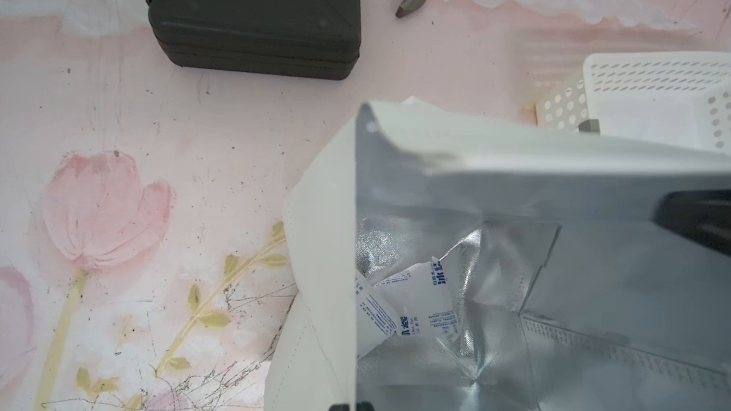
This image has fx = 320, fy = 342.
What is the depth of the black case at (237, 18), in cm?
27.6
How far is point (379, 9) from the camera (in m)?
0.382
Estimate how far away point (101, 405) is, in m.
0.297
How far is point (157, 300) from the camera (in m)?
0.313
